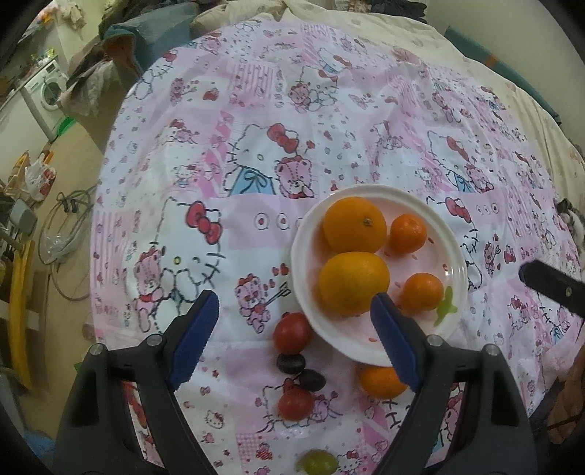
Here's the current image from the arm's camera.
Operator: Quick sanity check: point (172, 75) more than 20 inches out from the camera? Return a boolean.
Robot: False
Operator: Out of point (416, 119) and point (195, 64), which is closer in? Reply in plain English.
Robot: Point (195, 64) is closest.
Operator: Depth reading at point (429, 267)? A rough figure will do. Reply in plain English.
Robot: 9 inches, roughly.
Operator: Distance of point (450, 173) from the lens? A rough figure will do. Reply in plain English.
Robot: Maybe 11 inches.
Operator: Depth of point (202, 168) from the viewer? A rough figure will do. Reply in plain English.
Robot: Roughly 9 inches from the viewpoint.
